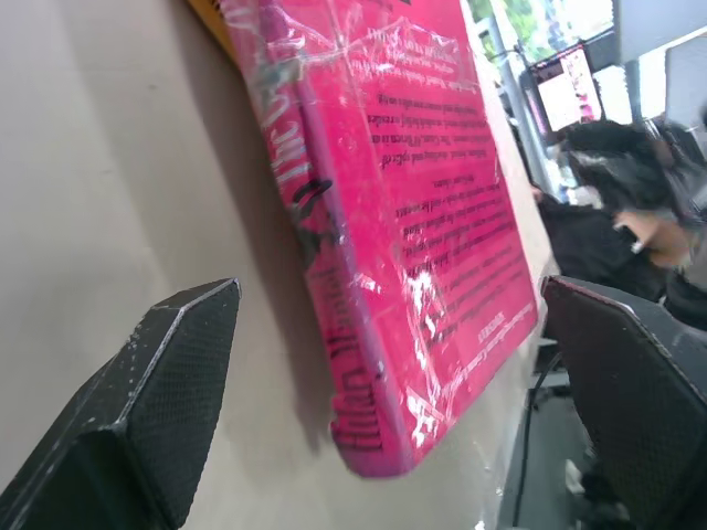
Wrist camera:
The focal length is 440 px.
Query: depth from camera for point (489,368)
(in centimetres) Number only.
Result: 19.0
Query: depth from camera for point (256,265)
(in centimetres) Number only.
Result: 13.4
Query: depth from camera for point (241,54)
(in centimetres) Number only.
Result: 12.6
